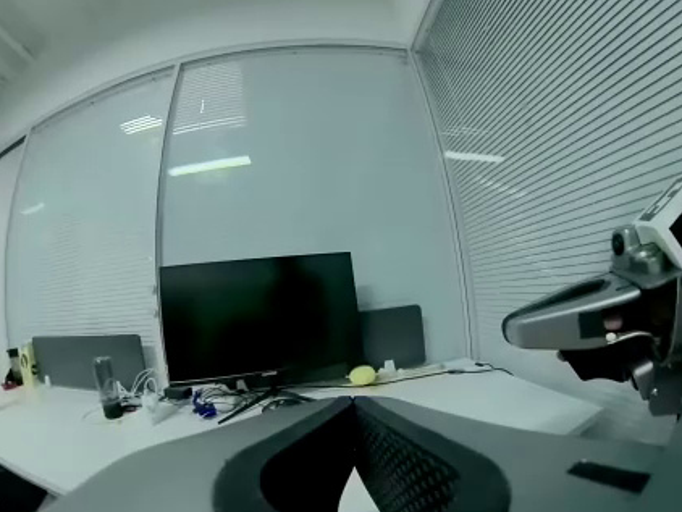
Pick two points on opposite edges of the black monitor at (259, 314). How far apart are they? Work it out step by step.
Real size ≈ 35.7 cm
Edge pixels: (255, 258), (265, 373)
Size in pixels = sqrt((265 - 255)^2 + (373 - 258)^2) = 115 px
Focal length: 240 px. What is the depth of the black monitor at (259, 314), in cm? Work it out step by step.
Distance from the camera = focal length * real size / size in pixels = 240 * 35.7 / 115 = 74.5 cm
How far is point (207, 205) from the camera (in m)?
0.92
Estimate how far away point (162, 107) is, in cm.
92.3
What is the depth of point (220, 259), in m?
0.91
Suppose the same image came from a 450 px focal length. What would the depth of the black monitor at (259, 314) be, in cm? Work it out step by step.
Distance from the camera = focal length * real size / size in pixels = 450 * 35.7 / 115 = 139.7 cm
